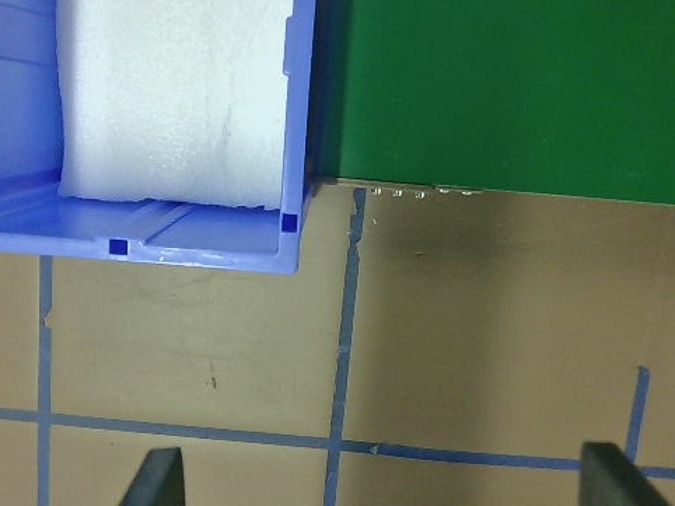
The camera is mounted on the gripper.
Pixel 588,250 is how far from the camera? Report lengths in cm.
Approximately 50.4 cm.
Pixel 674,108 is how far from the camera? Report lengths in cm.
Approximately 41.0 cm.
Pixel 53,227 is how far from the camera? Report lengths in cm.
Approximately 38.6 cm.
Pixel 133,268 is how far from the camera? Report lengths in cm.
Approximately 51.0 cm.
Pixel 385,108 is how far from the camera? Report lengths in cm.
Approximately 40.9 cm.
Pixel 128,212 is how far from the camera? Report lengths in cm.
Approximately 44.0 cm.
